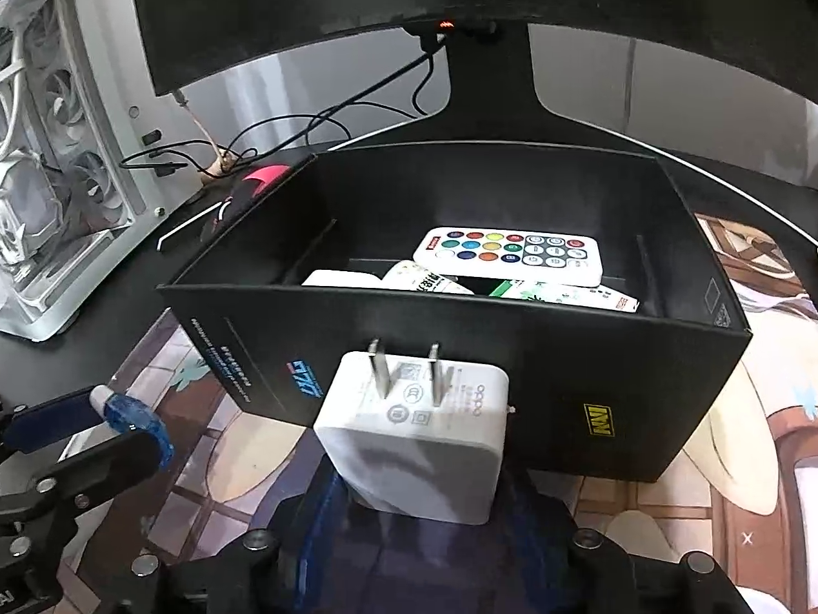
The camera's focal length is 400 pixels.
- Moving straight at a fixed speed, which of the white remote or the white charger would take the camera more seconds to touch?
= the white remote
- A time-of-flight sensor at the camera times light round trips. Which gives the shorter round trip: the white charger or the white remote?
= the white charger
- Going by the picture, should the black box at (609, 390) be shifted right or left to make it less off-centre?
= left
